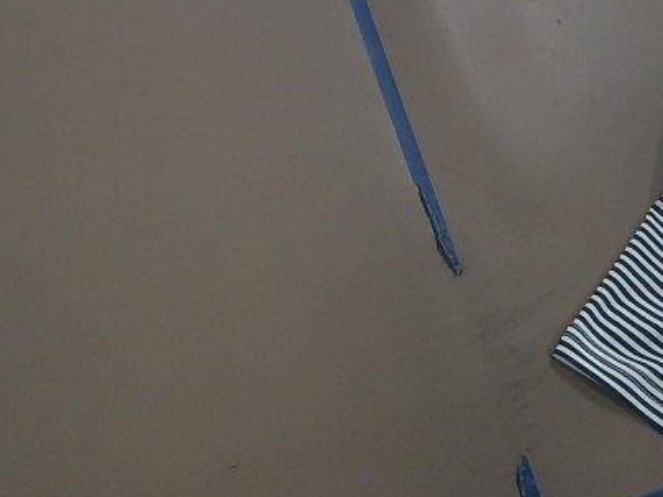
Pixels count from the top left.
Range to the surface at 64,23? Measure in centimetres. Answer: 45.2 centimetres
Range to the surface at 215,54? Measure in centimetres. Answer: 45.5 centimetres
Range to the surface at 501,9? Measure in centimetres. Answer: 48.3 centimetres
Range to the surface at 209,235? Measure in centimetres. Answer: 42.2 centimetres
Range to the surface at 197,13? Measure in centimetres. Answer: 46.2 centimetres
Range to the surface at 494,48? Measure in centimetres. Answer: 47.4 centimetres
